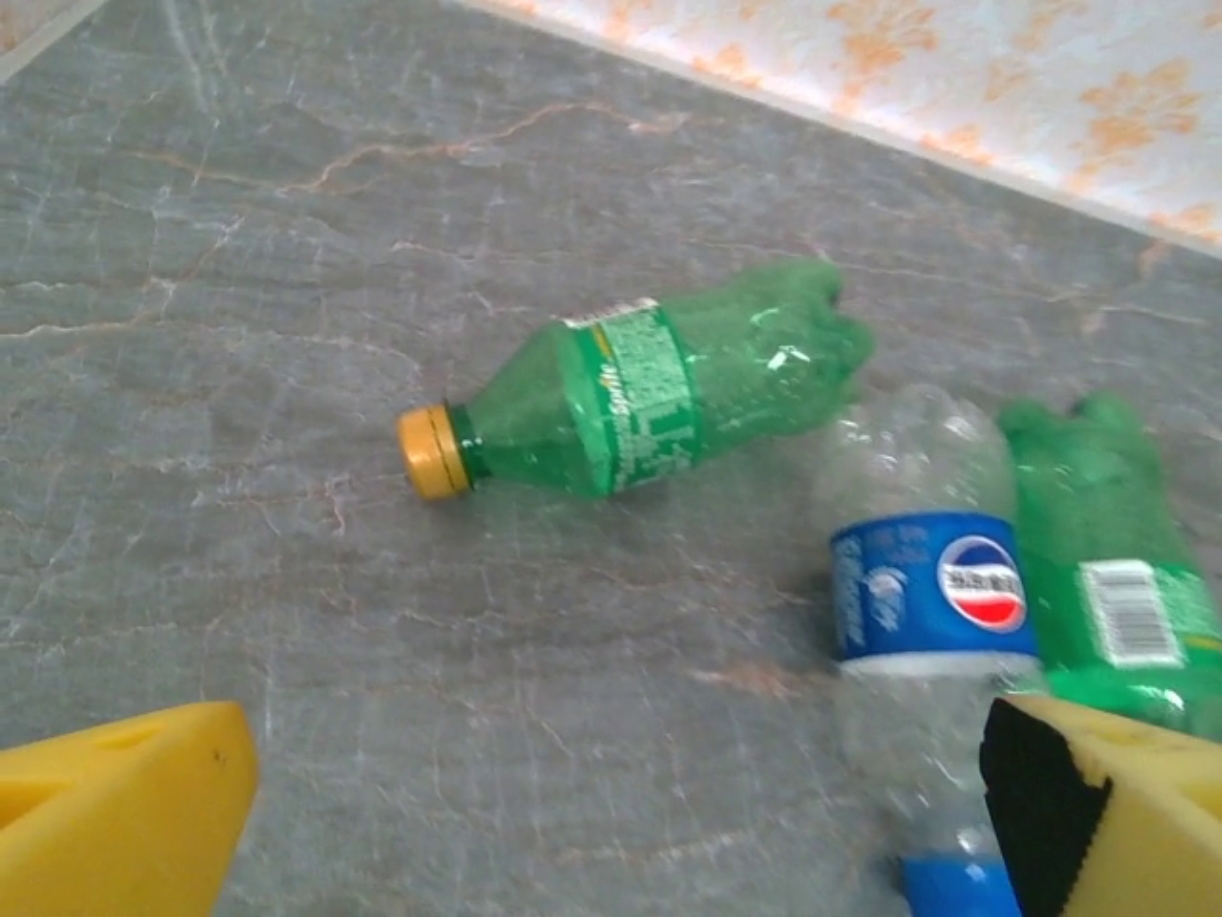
For the green label @ 642,434 versus the green bottle @ 617,400, the larger object is the green bottle.
The green bottle @ 617,400 measures 6 centimetres across.
The green label @ 642,434 lies at roughly 23 centimetres from the camera.
Based on the photo, the length of the white barcode @ 1135,631 is estimated at 3 centimetres.
The real width of the white barcode @ 1135,631 is roughly 2 centimetres.
